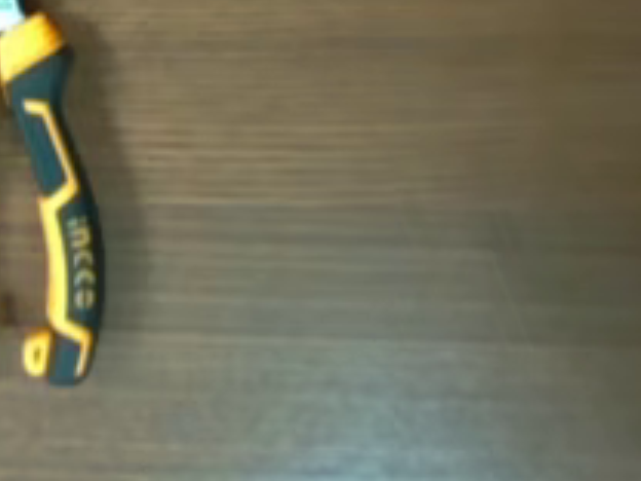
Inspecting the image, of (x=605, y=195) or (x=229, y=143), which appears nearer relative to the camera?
(x=229, y=143)

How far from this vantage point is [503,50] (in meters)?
0.307

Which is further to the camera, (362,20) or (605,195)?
(605,195)

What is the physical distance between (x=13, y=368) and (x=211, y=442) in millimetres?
64

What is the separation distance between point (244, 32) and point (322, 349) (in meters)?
0.099

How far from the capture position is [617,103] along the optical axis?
1.050 feet

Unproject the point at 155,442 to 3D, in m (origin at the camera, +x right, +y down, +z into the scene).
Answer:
(-0.051, 0.060, 0.307)

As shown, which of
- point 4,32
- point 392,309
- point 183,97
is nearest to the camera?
point 4,32

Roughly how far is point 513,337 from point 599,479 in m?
0.058

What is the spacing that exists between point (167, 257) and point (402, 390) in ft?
0.279

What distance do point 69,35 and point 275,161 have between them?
0.071 metres

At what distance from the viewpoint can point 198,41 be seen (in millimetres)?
283

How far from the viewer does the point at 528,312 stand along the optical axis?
328 millimetres

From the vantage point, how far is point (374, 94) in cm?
30.0

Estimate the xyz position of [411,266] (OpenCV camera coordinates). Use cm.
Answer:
(2.6, 0.7, 31.5)

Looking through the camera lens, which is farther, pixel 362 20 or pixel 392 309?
pixel 392 309

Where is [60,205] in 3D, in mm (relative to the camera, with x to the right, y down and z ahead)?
(-70, -9, 264)

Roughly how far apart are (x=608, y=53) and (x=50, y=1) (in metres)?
0.170

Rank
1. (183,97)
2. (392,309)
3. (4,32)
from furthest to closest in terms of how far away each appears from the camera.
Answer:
(392,309) > (183,97) > (4,32)

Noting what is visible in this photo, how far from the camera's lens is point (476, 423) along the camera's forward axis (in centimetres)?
33.2

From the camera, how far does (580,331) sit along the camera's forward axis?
0.334 meters

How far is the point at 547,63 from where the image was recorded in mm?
311

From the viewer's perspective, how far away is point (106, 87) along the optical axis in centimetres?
27.9
